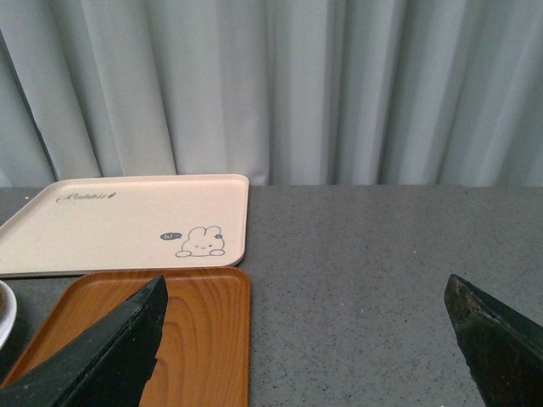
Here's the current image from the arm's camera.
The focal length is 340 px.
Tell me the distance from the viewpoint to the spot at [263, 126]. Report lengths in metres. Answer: Approx. 0.602 m.
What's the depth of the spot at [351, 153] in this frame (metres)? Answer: Approx. 0.646 m.
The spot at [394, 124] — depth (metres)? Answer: Approx. 0.628 m.
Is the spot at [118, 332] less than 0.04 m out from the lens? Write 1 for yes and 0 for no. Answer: 0
